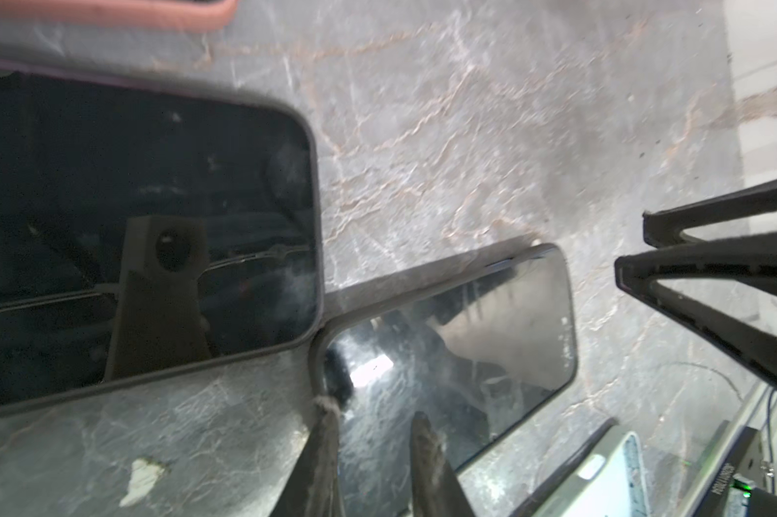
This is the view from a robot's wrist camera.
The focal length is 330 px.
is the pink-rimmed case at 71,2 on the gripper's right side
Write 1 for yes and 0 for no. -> 0
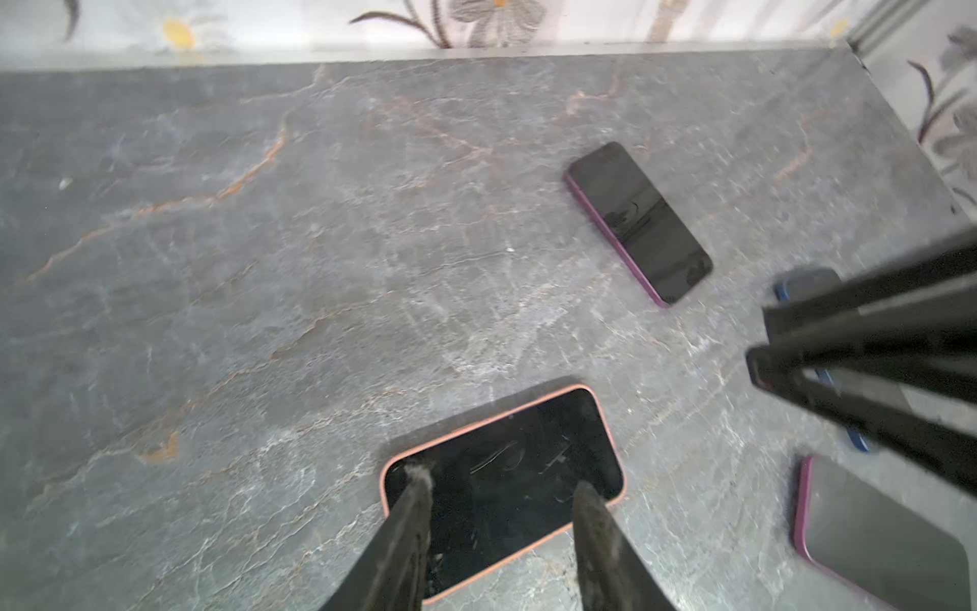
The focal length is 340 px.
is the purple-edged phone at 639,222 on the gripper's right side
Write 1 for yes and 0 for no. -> 1
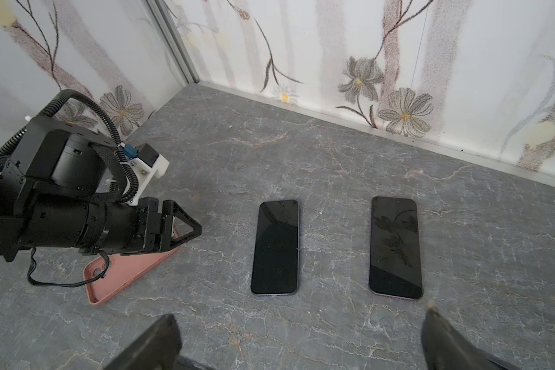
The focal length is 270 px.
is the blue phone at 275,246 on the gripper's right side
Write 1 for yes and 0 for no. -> 0
